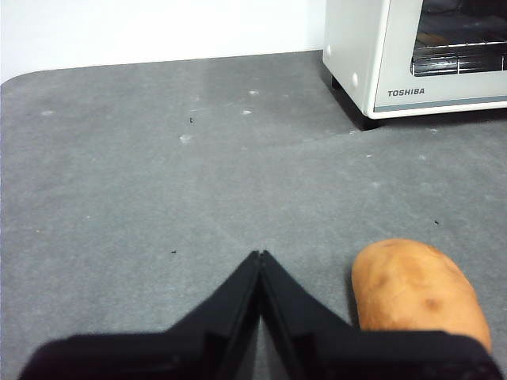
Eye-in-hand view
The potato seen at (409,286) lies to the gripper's right.
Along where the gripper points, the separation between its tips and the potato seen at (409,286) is 5.2 centimeters.
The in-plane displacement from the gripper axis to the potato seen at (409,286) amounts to 7.6 centimeters right and 4.1 centimeters down.
